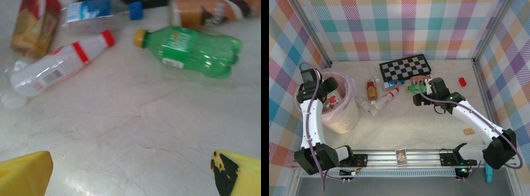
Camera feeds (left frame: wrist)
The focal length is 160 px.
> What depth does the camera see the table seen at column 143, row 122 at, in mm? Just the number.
276
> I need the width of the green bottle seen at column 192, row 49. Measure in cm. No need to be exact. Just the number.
6
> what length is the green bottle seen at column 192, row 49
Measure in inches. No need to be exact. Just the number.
6
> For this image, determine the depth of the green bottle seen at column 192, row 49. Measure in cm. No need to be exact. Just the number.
23
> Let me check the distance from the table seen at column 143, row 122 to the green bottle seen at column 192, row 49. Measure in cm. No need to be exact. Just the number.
14
